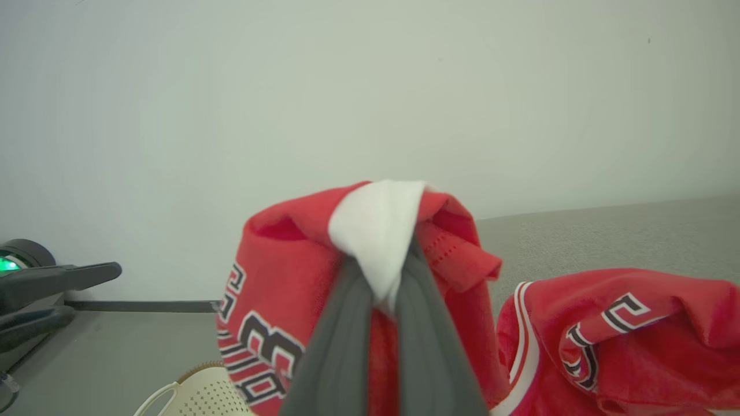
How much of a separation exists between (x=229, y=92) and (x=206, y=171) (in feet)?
0.640

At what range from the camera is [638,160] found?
18.21 inches

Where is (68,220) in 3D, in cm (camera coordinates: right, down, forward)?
(-86.2, 4.5, 77.5)

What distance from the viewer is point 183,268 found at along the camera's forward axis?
0.795 meters

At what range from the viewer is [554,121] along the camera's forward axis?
0.462m

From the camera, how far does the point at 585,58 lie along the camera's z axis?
409 mm

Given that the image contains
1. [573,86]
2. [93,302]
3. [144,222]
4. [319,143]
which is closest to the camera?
[573,86]

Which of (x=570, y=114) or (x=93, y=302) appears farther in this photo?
(x=93, y=302)

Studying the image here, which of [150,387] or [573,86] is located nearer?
[573,86]

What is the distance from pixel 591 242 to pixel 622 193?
0.260 m

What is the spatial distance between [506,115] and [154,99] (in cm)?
67.1

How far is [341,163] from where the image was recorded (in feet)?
1.851

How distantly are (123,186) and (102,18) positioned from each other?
372 millimetres

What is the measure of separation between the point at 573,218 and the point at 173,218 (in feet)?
2.760

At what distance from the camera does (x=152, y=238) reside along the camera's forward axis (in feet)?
2.481

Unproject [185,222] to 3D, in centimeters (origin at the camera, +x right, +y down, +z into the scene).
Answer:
(-46.2, 4.3, 70.8)

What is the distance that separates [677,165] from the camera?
1.480 feet

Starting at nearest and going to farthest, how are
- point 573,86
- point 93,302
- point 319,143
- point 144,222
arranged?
point 573,86, point 319,143, point 144,222, point 93,302

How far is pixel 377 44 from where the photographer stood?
45.3cm

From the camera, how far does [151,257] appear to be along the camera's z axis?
2.609 feet

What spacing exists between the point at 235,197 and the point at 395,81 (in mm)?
434

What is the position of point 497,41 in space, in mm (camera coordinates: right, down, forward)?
(192, -246, 422)

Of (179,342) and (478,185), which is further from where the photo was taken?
(179,342)
